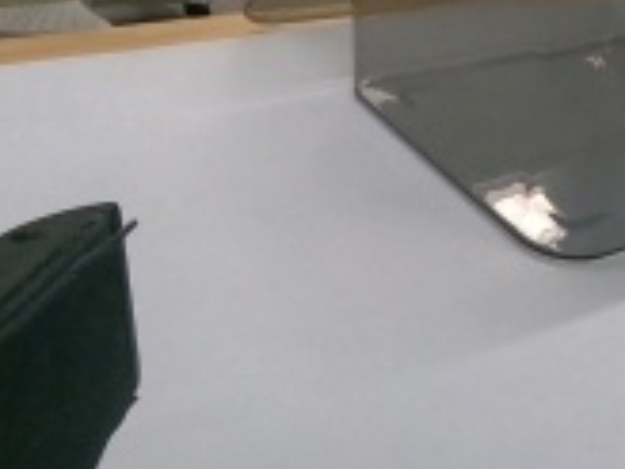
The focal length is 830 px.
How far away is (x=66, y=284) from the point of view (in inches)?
3.15

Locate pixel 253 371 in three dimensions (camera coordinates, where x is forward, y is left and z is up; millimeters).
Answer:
(228, 15, -36)

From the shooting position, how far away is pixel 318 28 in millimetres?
449

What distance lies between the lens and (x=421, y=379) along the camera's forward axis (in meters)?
0.222

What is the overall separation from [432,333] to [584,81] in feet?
0.278

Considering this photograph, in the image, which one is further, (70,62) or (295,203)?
(70,62)

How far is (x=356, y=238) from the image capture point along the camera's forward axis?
279 millimetres

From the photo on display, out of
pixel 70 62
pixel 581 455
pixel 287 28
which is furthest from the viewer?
pixel 287 28

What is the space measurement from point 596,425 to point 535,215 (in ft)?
0.259

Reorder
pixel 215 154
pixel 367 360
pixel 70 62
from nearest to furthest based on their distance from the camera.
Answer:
pixel 367 360, pixel 215 154, pixel 70 62

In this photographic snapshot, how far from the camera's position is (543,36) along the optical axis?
228 mm

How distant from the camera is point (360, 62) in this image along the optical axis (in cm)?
35.7

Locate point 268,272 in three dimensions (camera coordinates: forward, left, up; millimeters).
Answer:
(265, 13, -12)

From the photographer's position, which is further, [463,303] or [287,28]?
[287,28]

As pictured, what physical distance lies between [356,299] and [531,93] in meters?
0.081

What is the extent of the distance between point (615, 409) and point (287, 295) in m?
0.100

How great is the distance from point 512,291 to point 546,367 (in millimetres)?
34

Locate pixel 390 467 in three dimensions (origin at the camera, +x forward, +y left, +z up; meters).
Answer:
(0.198, -0.019, -0.055)

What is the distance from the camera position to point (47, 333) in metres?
0.077

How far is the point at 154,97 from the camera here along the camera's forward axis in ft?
1.228

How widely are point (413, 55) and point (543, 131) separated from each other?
0.270 feet

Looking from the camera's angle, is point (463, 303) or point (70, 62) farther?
point (70, 62)

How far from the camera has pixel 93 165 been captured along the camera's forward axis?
324 millimetres
